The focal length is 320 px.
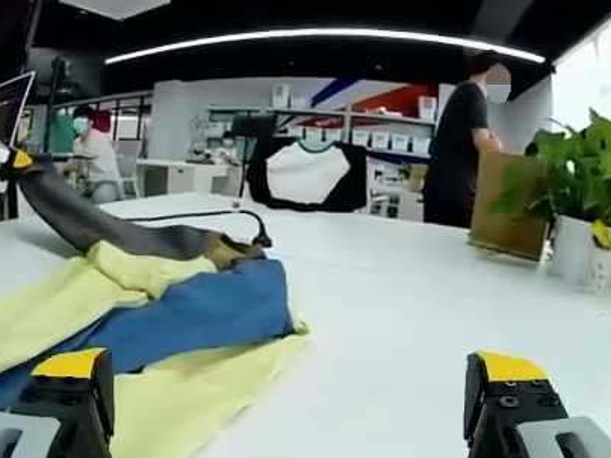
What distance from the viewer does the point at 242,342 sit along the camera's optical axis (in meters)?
0.241

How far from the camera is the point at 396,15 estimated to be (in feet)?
9.934

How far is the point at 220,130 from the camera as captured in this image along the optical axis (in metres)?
5.635

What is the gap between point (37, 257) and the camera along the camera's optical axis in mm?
342

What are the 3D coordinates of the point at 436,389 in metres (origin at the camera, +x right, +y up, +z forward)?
(0.104, -0.128, 0.215)

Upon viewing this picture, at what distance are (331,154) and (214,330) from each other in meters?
1.037

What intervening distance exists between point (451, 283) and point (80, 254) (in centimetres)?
57.2

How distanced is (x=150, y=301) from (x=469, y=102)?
1550 millimetres

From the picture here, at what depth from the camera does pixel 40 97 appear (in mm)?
1315

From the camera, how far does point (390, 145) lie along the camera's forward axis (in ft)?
15.536

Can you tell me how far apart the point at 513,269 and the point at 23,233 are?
3.170ft

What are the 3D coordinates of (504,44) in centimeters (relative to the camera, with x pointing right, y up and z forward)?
(254.0, 225.4, 292.5)

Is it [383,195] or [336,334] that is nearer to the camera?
[336,334]

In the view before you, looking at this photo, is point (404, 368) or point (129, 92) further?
point (129, 92)

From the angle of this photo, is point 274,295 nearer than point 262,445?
No

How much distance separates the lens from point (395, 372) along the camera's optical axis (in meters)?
0.238

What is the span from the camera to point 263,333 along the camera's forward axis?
0.260 m

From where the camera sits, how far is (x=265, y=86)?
5.300 meters

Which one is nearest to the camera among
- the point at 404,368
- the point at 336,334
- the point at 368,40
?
the point at 404,368

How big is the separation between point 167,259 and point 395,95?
5185 millimetres

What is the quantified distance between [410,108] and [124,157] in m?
4.231

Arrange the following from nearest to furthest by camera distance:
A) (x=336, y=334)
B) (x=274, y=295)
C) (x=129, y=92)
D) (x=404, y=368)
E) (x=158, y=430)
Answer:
(x=158, y=430)
(x=404, y=368)
(x=336, y=334)
(x=274, y=295)
(x=129, y=92)

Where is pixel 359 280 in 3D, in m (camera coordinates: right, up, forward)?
(0.077, -0.074, 0.451)
